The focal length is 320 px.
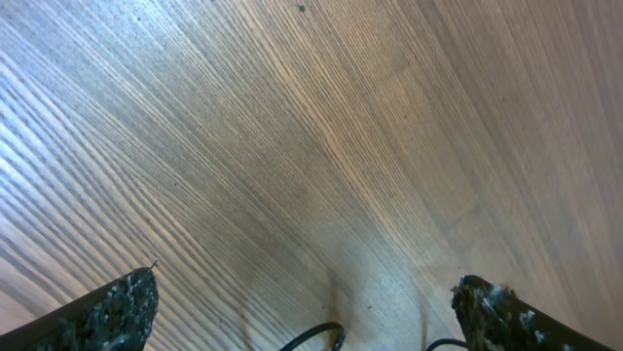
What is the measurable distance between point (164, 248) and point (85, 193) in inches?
2.54

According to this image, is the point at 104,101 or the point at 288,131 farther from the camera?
the point at 288,131

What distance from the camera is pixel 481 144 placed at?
30.6cm

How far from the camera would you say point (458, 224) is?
1.051 feet

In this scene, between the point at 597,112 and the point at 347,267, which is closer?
the point at 347,267

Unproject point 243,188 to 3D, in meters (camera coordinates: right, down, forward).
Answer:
(-0.052, 0.009, 0.242)

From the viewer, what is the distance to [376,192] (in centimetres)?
28.1

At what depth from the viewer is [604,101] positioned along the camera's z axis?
348mm

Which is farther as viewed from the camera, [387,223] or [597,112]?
[597,112]

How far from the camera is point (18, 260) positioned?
8.12 inches

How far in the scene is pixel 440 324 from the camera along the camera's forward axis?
1.136ft

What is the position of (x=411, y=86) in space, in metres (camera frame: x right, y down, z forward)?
(0.084, -0.076, 0.268)

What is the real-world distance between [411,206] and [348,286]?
0.313 ft

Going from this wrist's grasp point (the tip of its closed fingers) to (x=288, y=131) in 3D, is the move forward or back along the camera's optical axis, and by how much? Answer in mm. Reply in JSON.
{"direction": "forward", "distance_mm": 148}

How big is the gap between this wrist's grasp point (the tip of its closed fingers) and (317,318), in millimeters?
220

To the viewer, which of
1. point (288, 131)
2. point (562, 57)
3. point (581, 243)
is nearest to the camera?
point (288, 131)

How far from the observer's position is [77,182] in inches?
8.12

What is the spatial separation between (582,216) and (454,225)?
198 mm

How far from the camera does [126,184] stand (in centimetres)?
21.6

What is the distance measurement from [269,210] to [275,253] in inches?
1.52

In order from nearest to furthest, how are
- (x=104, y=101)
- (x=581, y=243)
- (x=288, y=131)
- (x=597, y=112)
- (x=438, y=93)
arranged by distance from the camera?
(x=104, y=101)
(x=288, y=131)
(x=438, y=93)
(x=597, y=112)
(x=581, y=243)

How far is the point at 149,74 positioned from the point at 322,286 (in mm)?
218

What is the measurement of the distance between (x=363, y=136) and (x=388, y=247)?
0.111 m

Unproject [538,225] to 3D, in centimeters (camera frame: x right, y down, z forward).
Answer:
(26.2, 5.7, 36.1)

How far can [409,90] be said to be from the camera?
268mm

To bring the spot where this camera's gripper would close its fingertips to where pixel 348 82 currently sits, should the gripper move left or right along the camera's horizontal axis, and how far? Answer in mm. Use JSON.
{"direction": "right", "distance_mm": 29}

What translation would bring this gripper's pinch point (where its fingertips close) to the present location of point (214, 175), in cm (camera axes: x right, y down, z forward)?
(-7.1, -3.5, 13.8)
